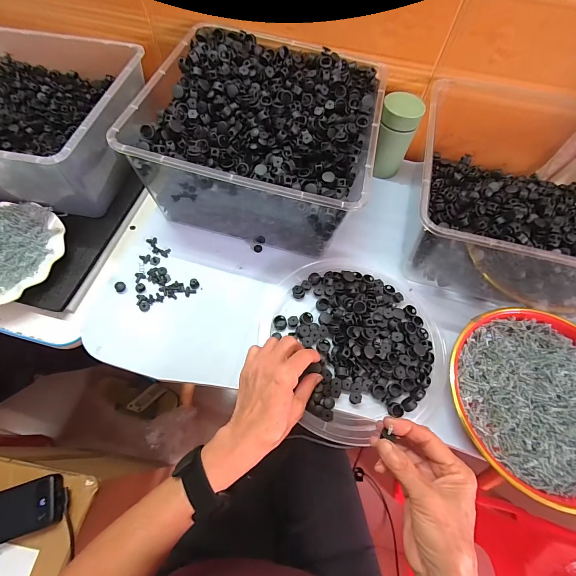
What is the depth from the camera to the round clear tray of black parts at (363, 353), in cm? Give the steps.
Edge pixels: (329, 259), (415, 422)
Real size across the line of sight ≈ 24.0 cm
Size in the image = √((415 − 329)² + (422 − 259)²) = 184 px
Focal length ≈ 310 px
Depth = focal length × real size ÷ size in the image = 310 × 24.0 ÷ 184 = 40.4 cm
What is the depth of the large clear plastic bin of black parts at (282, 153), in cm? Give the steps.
Edge pixels: (108, 129), (368, 191)
Real size across the line of sight ≈ 38.6 cm
Size in the image = √((368 − 108)² + (191 − 129)²) = 267 px
Depth = focal length × real size ÷ size in the image = 310 × 38.6 ÷ 267 = 44.8 cm
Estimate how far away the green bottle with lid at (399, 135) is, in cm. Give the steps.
Edge pixels: (404, 91), (387, 179)
Real size across the line of sight ≈ 14.7 cm
Size in the image = √((404 − 387)² + (179 − 91)²) = 90 px
Depth = focal length × real size ÷ size in the image = 310 × 14.7 ÷ 90 = 50.6 cm
